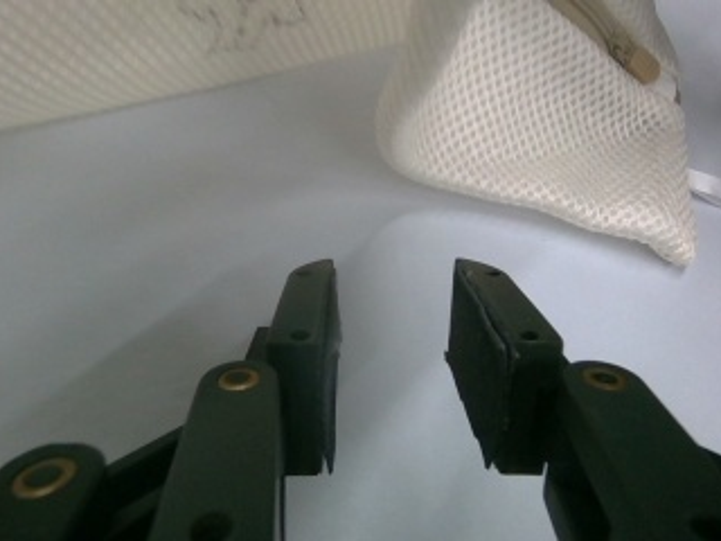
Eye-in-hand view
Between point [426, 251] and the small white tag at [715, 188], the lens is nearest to point [426, 251].
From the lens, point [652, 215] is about one hundred eighty-four millimetres away.
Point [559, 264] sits one hundred eighty-six millimetres from the camera.
